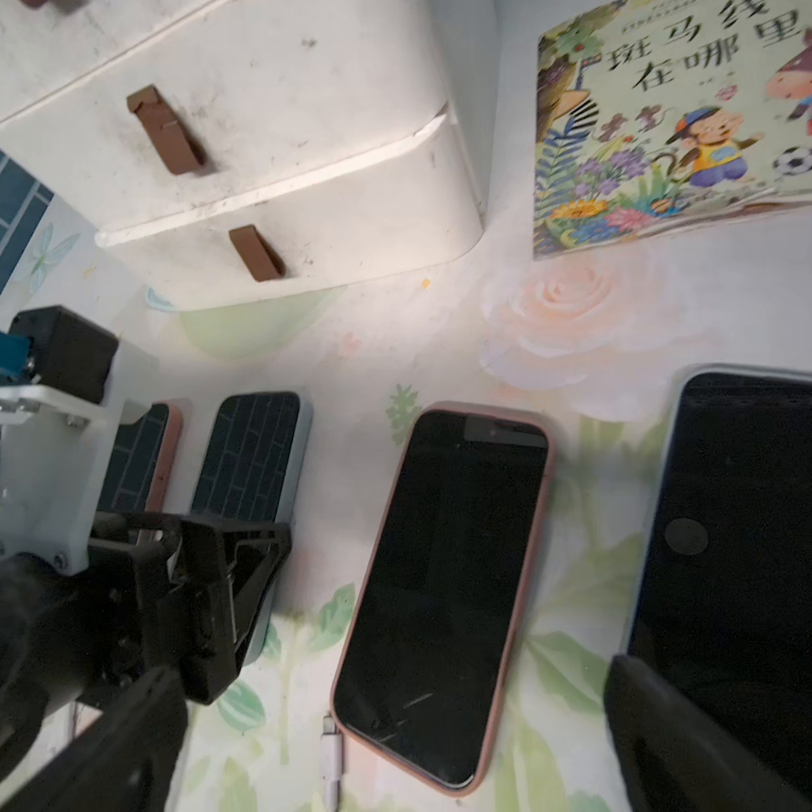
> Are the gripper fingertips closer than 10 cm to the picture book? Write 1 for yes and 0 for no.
0
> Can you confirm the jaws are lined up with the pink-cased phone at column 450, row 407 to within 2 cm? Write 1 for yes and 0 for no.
0
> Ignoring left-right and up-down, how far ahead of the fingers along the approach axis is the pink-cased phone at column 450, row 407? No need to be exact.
16 cm
